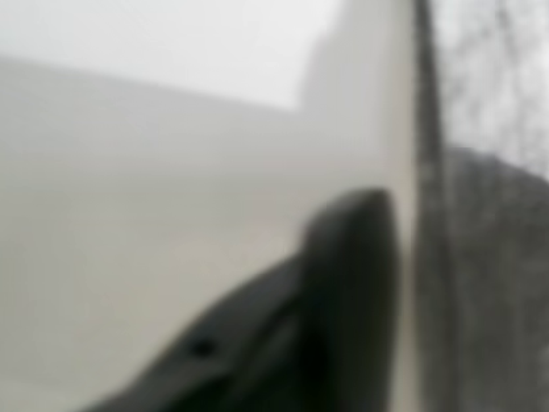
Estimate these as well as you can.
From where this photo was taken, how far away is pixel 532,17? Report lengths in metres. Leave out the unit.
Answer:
0.123
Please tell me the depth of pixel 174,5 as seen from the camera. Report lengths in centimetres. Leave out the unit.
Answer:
14.0
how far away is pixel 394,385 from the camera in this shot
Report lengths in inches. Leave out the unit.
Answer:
4.6
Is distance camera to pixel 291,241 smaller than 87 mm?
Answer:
no
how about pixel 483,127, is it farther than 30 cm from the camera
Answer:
no
